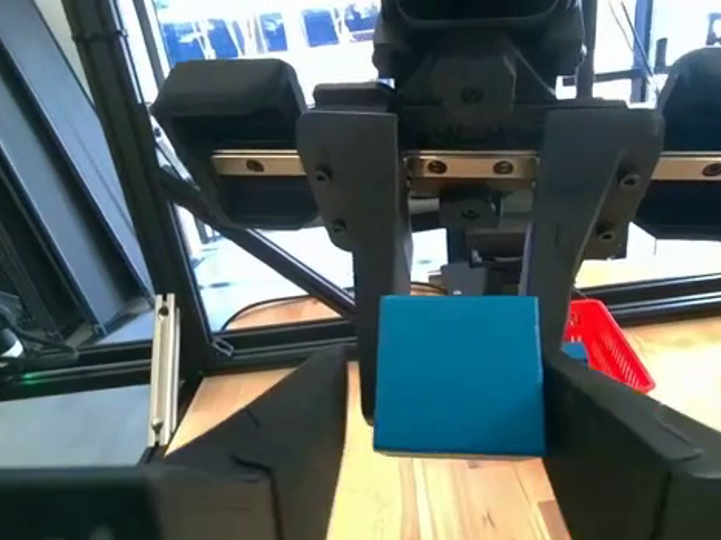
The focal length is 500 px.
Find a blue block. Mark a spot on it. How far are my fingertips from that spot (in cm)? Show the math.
Where the fingertips would meet: at (443, 363), depth ≈ 10.9 cm
Blue block: at (459, 380), depth ≈ 9.6 cm
Forward = object depth − fingertip depth = 9.6 − 10.9 = -1.3 cm
Right of the fingertips ≈ 0.2 cm
Down from the fingertips ≈ 0.1 cm
Straight-line distance = √(forward² + right² + down²) = √((-1.3)² + 0.2² + 0.1²) = 1.3 cm
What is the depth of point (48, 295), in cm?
233.1
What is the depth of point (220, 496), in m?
0.046
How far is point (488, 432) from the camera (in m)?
0.092
